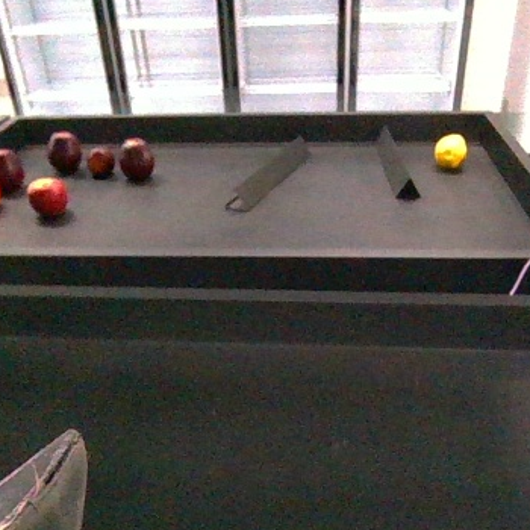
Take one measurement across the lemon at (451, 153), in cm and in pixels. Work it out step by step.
Physical size ≈ 8.1 cm
Edge pixels: (451, 134), (451, 171)
Apparent size = 171 − 134 = 37 px
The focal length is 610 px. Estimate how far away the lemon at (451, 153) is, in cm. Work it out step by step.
Depth = focal length × physical size / apparent size = 610 × 8.1 / 37 = 133.5 cm
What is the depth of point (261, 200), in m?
1.196
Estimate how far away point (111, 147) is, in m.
1.444
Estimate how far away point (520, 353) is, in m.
0.796
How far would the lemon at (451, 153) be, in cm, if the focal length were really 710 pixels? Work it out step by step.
Depth = focal length × physical size / apparent size = 710 × 8.1 / 37 = 155.4 cm
